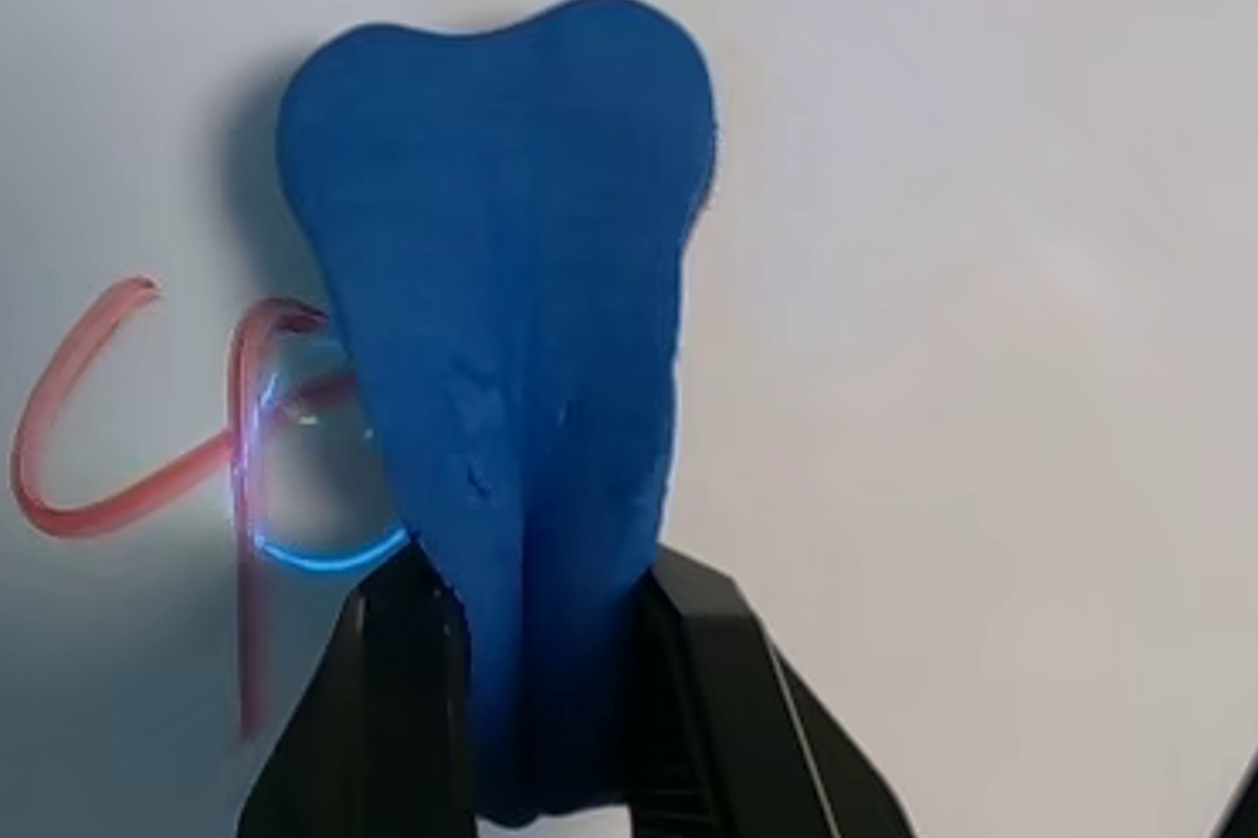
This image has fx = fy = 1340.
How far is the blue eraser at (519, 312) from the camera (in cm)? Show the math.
Real size ≈ 7.2 cm
Endpoints: (482, 36), (587, 805)
Apparent size = √((587 − 482)² + (805 − 36)²) = 776 px
Depth = focal length × real size ÷ apparent size = 1340 × 7.2 ÷ 776 = 12.4 cm
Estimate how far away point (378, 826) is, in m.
0.087
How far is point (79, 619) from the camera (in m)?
0.173
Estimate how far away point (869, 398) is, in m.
0.162
